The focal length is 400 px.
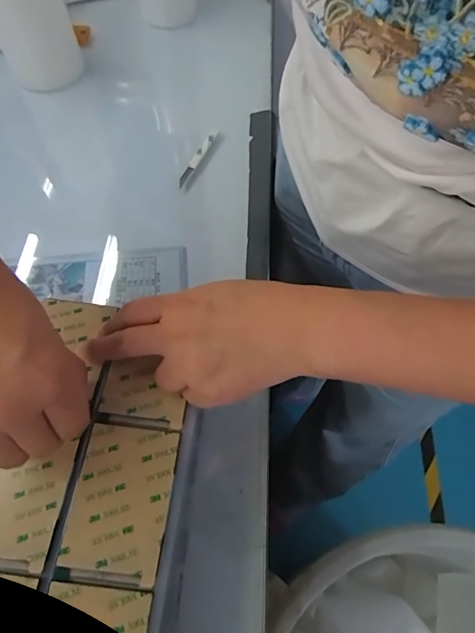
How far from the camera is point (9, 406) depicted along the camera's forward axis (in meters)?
0.198

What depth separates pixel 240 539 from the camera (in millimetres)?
327

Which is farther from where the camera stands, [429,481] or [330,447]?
[429,481]

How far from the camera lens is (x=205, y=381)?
252mm

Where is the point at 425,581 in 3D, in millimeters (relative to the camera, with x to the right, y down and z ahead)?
(313, 441, 665)

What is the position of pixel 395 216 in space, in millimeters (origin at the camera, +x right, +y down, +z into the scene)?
(108, -68, 273)

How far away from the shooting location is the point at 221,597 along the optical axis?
0.309 meters

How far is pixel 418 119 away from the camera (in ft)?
0.551

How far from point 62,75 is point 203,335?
547mm

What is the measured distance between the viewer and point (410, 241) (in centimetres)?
28.2

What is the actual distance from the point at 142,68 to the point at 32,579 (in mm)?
800

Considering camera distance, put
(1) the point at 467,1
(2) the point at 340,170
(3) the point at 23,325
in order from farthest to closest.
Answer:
(2) the point at 340,170 > (3) the point at 23,325 > (1) the point at 467,1

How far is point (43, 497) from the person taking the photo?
25.8 cm

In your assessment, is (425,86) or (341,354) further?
(341,354)

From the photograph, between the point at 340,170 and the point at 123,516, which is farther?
the point at 340,170

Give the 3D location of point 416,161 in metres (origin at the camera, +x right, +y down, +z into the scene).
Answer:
(0.099, -0.086, 0.221)

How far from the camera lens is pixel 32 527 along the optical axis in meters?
0.249

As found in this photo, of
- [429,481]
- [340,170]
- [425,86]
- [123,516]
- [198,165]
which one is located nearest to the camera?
[425,86]

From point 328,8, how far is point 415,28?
3.7 cm

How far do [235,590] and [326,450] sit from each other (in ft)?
1.151

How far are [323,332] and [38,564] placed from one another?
0.722 feet

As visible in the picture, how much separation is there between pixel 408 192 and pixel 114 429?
25.4cm

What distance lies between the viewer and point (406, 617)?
62.7 centimetres
